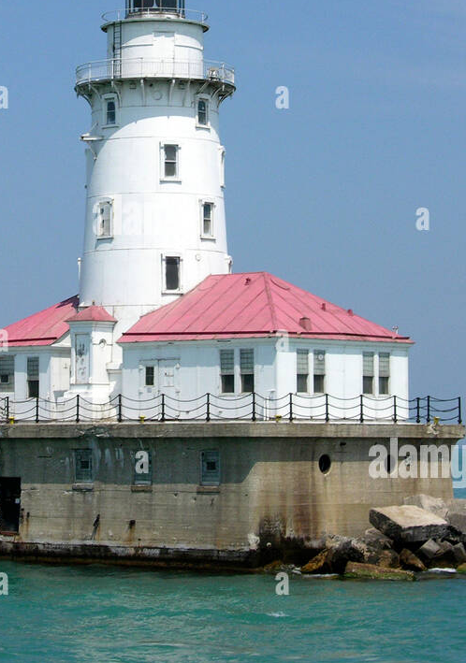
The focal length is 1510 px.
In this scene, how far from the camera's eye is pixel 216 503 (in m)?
38.1

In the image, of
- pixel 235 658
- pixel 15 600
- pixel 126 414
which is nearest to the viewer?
pixel 235 658

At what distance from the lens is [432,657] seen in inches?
1137

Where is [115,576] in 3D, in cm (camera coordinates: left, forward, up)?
(296, 3821, -616)

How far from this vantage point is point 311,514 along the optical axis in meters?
38.0

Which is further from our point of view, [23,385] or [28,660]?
[23,385]

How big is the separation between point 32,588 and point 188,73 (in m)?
16.3

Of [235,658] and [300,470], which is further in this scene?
[300,470]

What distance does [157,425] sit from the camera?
3879cm

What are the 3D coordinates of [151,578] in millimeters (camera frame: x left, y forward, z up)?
(2036, 37695, -6113)

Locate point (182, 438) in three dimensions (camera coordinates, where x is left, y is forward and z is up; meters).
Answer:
(1.30, 38.62, -2.71)

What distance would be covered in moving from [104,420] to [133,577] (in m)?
5.71

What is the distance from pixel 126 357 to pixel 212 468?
17.7 feet

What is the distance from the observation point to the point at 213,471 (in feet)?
126

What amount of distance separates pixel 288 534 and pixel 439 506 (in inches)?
203

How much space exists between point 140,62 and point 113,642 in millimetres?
20401

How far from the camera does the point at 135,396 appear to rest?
42.0 metres

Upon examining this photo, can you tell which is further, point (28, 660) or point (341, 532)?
point (341, 532)

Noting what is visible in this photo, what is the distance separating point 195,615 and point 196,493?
245 inches

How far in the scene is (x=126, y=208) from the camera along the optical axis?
147 feet

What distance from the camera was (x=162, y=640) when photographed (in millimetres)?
30101

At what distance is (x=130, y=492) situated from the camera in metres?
39.7

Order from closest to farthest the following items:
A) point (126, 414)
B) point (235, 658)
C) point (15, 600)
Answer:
point (235, 658), point (15, 600), point (126, 414)
